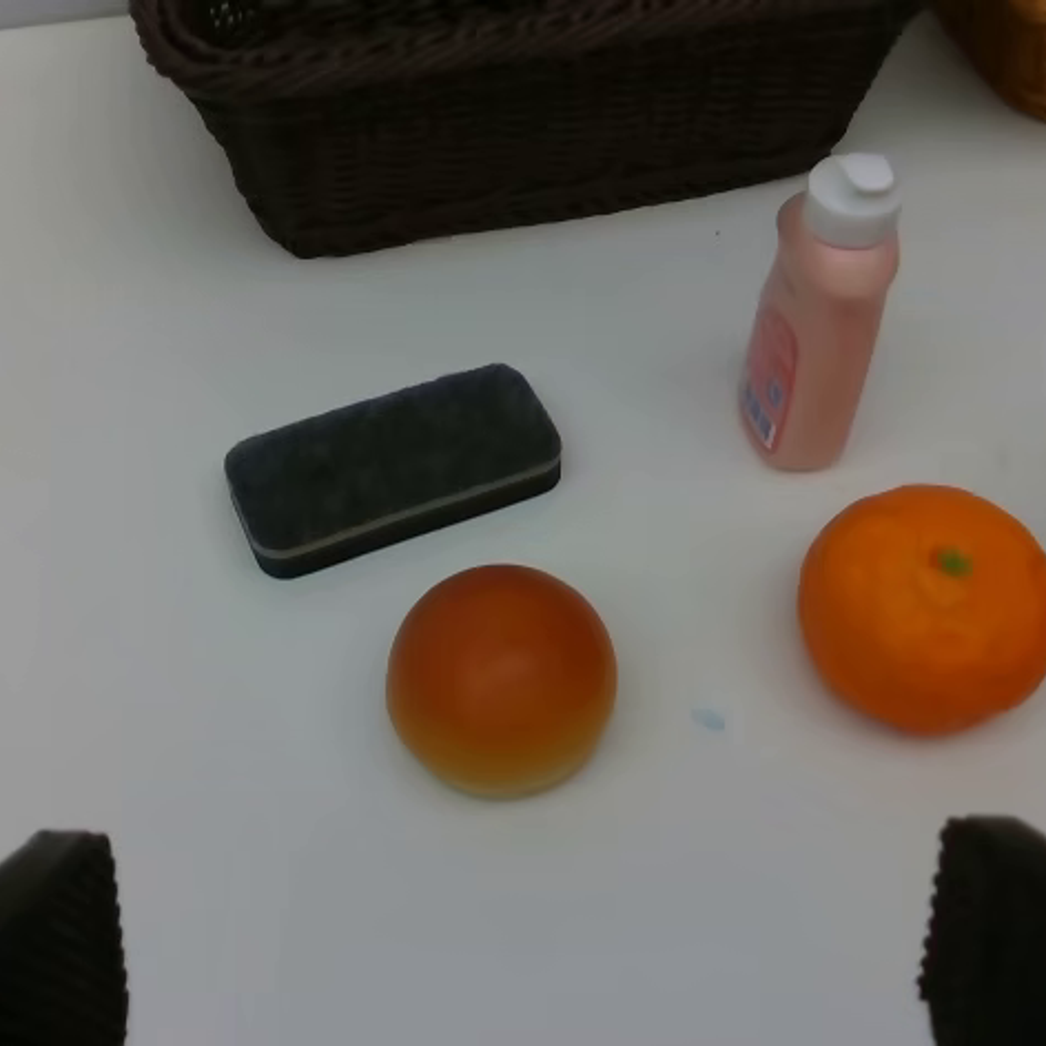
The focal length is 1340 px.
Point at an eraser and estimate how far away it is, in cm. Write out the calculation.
Pixel: (395, 468)
Endpoints: (240, 518), (549, 415)
Apparent size = sqrt((549 - 240)**2 + (518 - 415)**2) = 326 px
True size ~ 10.4 cm
Depth = focal length * true size / apparent size = 1340 * 10.4 / 326 = 42.7 cm
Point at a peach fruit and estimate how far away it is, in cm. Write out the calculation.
Pixel: (499, 677)
Endpoints: (501, 566), (501, 796)
Apparent size = 796 - 566 = 230 px
True size ~ 6.1 cm
Depth = focal length * true size / apparent size = 1340 * 6.1 / 230 = 35.5 cm
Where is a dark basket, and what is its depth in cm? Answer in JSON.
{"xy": [524, 136], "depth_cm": 47.4}
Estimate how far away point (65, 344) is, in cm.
47.8
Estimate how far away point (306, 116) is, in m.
0.432
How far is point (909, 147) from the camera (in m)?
0.563
